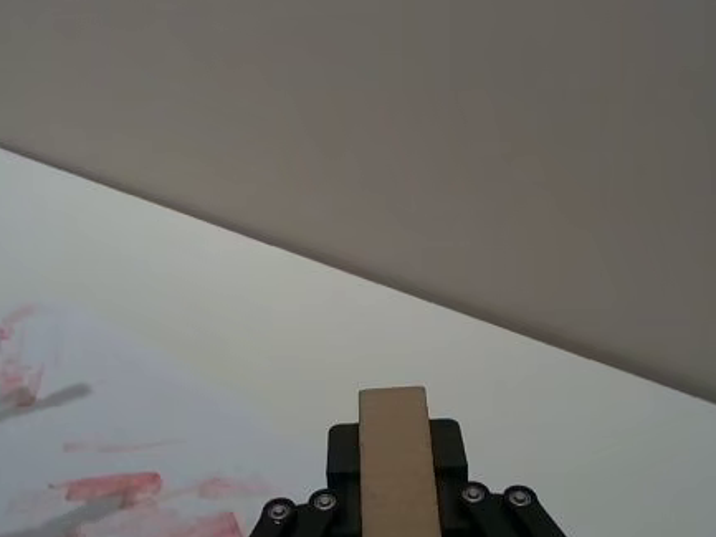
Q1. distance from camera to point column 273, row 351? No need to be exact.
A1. It's roughly 39 cm from the lens.

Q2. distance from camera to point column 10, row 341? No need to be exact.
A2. It's roughly 39 cm from the lens.

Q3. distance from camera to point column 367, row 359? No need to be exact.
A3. It's roughly 39 cm from the lens.

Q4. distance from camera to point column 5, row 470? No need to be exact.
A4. It's roughly 31 cm from the lens.

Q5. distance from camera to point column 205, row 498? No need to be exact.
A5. It's roughly 30 cm from the lens.

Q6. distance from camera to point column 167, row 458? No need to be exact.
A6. It's roughly 32 cm from the lens.

